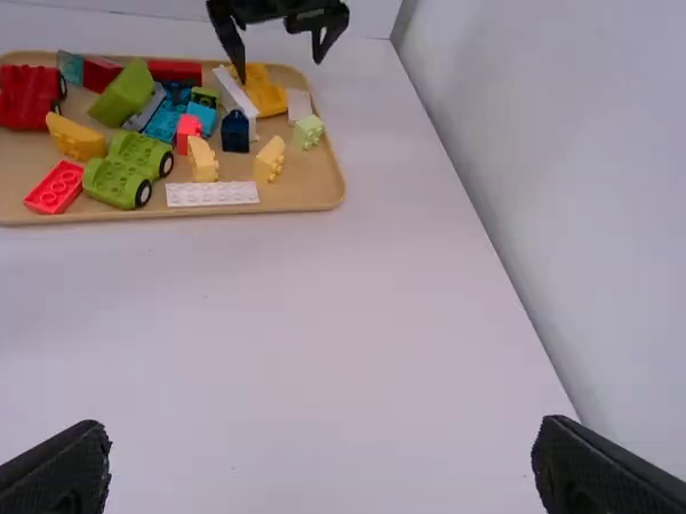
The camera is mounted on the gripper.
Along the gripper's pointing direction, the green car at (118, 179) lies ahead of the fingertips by 36.9cm.
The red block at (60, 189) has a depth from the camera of 43.4cm.
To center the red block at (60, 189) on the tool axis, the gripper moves 25.8cm to the left and 3.7cm down.
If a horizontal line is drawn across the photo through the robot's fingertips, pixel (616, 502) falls below it.
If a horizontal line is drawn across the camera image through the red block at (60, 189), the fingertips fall below it.
